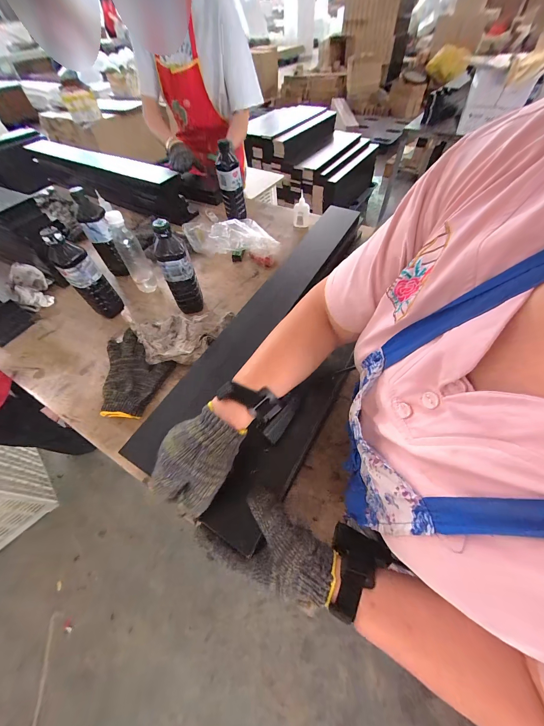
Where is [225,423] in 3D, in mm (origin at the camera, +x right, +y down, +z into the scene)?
(-52, 68, 290)

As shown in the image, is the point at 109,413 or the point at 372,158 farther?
the point at 372,158

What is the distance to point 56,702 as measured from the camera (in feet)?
2.572

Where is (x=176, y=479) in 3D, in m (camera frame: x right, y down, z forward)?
(-0.101, 0.124, 0.274)

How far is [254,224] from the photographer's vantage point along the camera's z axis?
0.728m

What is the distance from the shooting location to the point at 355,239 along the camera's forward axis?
2.138ft

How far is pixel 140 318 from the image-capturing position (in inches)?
24.72

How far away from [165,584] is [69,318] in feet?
3.194

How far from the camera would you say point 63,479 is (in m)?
1.128

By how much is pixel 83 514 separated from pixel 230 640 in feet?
2.441

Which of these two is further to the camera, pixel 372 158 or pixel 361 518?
pixel 372 158

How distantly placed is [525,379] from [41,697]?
58.06 inches

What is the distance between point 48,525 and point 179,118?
169.4 cm

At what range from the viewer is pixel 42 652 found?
2.759 ft

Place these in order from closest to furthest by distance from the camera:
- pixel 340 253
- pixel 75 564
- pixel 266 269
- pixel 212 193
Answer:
1. pixel 340 253
2. pixel 266 269
3. pixel 212 193
4. pixel 75 564

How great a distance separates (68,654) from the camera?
840mm

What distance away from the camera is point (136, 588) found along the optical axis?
0.934 metres

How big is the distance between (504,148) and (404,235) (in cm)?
7.3

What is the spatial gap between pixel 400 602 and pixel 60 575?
1.252m

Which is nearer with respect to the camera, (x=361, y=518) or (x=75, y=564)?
(x=361, y=518)

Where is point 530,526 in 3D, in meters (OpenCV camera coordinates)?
(0.140, 0.088, 0.139)

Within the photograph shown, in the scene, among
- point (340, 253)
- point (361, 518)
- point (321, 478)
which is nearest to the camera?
point (361, 518)

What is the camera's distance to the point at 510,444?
0.145 metres
